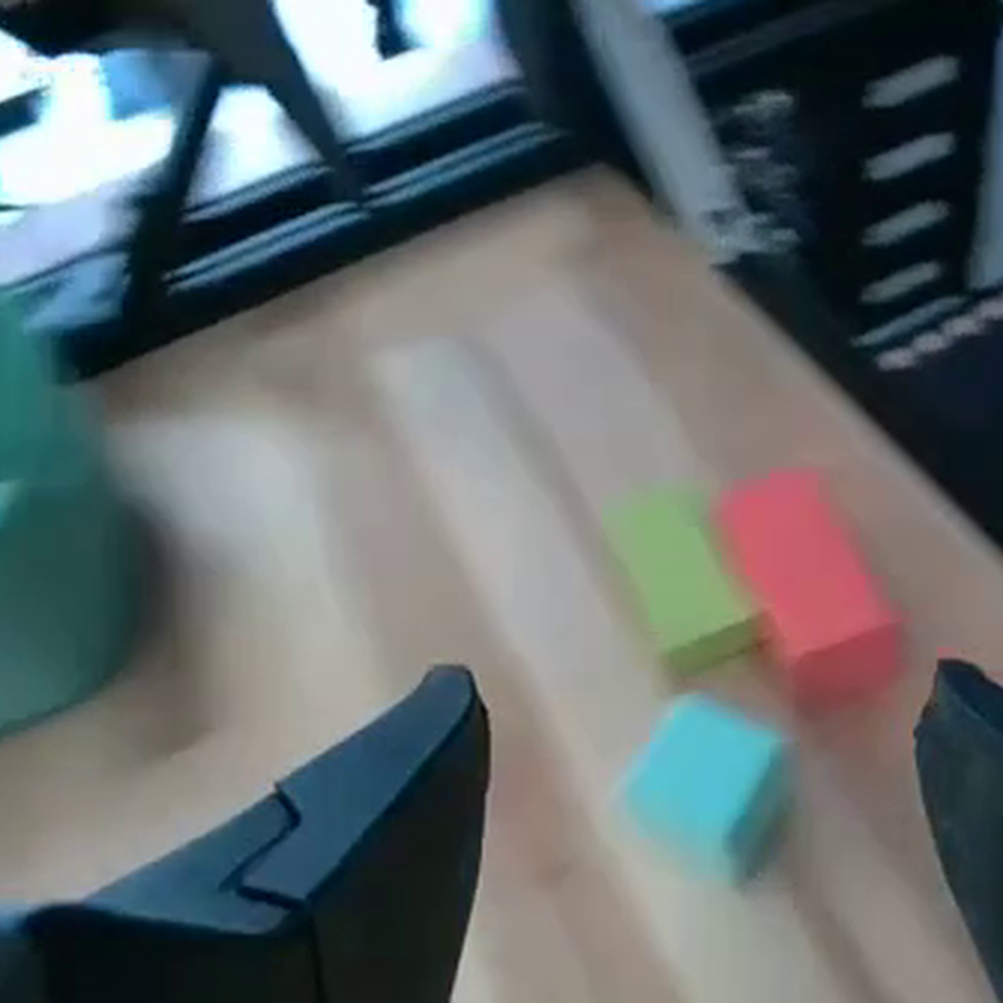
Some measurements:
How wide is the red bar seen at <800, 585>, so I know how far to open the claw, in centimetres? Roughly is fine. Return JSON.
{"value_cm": 3}
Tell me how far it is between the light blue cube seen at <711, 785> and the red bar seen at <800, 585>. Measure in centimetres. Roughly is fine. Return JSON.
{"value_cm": 6}
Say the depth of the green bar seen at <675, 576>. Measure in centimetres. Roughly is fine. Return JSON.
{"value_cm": 29}
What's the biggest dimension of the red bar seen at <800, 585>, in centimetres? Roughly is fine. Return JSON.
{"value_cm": 7}
